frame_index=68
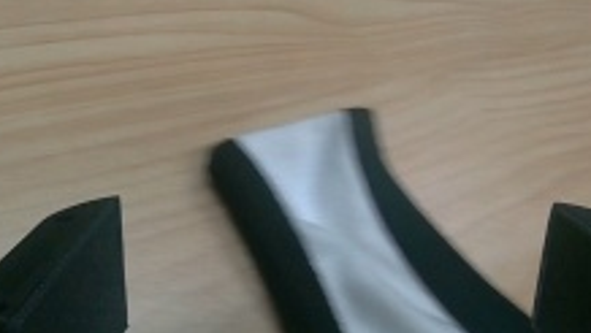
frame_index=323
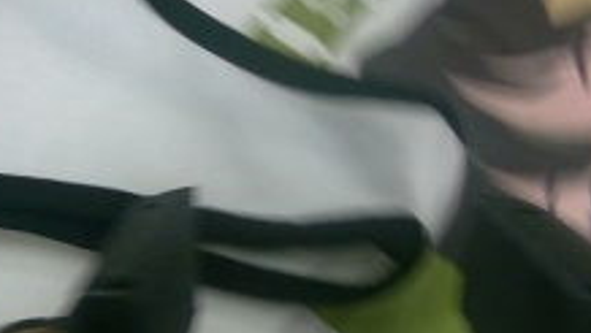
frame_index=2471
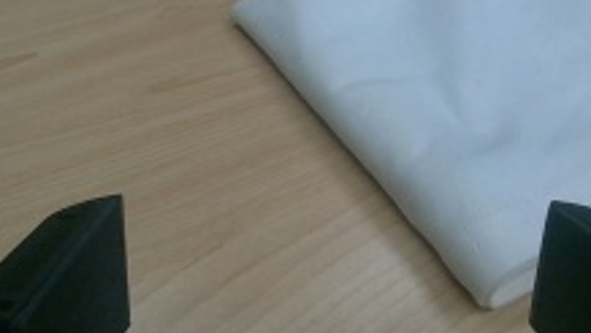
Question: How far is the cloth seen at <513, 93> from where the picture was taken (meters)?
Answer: 0.242m.

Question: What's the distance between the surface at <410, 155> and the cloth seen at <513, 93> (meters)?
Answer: 0.064m.

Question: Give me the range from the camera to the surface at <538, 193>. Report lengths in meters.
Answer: 0.197m.

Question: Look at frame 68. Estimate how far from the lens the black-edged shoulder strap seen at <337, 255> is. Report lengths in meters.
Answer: 0.159m.

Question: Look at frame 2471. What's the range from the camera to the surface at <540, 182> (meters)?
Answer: 0.200m.

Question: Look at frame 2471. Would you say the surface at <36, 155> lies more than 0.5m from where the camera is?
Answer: No.

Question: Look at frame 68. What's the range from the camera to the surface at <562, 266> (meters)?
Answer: 0.094m.

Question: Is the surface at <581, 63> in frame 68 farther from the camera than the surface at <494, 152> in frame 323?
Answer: Yes.

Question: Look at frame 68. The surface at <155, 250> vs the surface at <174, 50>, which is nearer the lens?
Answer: The surface at <155, 250>.

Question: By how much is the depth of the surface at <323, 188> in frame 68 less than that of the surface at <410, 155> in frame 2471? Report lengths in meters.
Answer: 0.040m.

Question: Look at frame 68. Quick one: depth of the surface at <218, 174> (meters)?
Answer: 0.164m.

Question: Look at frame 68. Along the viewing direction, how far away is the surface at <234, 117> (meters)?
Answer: 0.176m.

